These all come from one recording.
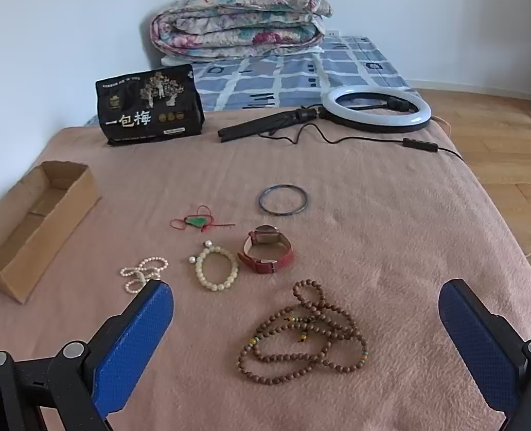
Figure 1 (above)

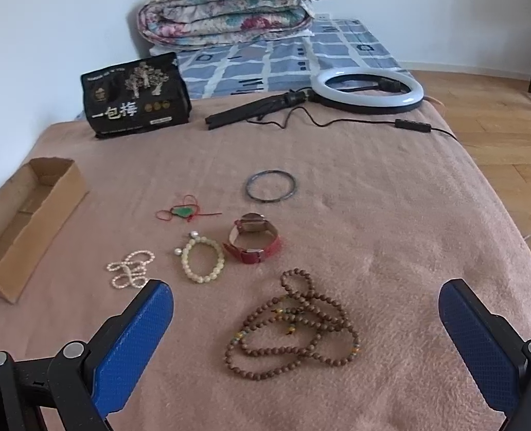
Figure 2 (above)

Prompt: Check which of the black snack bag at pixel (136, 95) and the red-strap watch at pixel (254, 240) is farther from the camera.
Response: The black snack bag.

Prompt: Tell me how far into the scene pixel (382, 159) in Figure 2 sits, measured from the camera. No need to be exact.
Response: 45 centimeters.

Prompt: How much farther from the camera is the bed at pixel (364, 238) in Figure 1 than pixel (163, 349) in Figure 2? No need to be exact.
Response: 10 centimeters.

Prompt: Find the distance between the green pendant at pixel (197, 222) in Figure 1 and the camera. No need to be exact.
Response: 44 centimeters.

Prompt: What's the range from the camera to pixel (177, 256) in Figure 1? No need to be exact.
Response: 39 centimeters.

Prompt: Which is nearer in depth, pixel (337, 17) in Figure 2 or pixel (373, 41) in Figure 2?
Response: Pixel (373, 41) in Figure 2.

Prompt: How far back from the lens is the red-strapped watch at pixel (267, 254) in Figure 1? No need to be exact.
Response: 38 centimeters.

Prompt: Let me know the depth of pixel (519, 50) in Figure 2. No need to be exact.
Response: 128 centimeters.

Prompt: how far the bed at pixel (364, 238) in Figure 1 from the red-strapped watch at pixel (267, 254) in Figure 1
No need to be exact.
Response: 12 centimeters.

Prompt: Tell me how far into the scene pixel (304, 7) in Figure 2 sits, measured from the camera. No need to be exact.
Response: 100 centimeters.

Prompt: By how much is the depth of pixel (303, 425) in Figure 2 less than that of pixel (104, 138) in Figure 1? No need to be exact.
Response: 47 centimeters.

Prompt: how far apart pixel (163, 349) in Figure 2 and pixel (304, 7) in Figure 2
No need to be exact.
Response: 118 centimeters.

